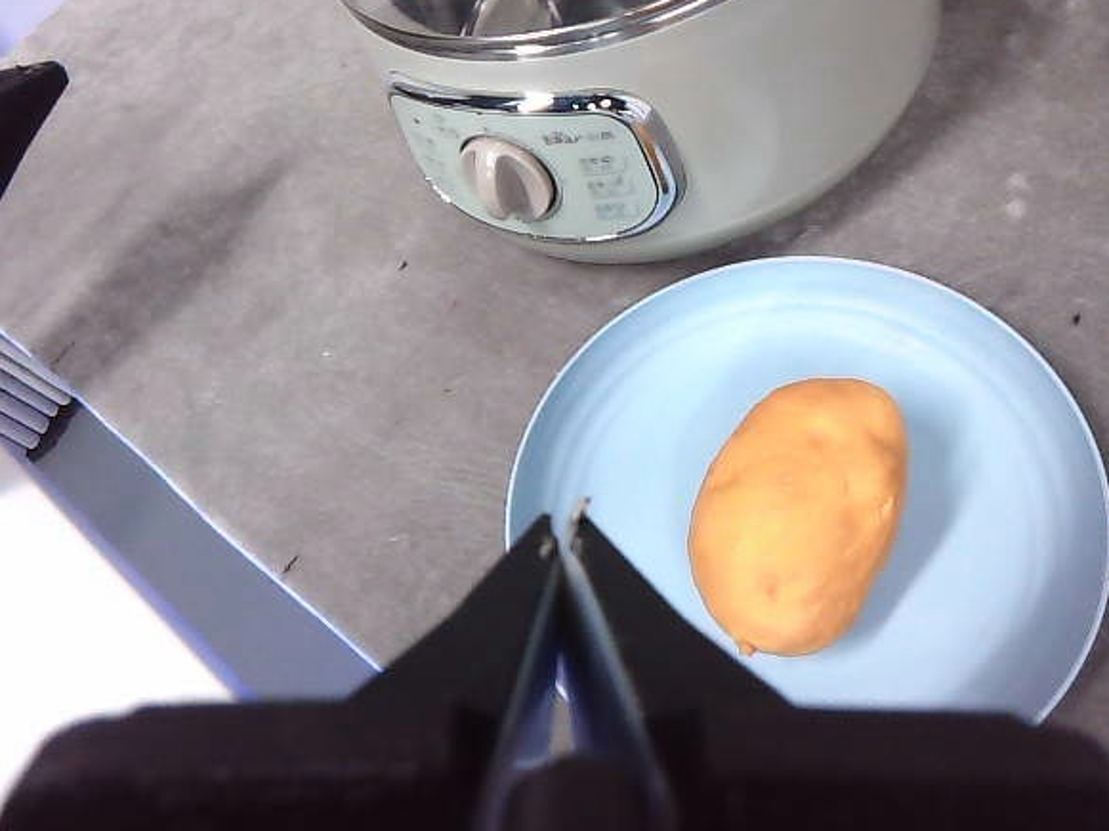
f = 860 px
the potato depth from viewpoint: 25.9 cm
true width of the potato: 6.0 cm
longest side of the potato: 8.8 cm
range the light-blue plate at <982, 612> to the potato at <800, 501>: 7.9 cm
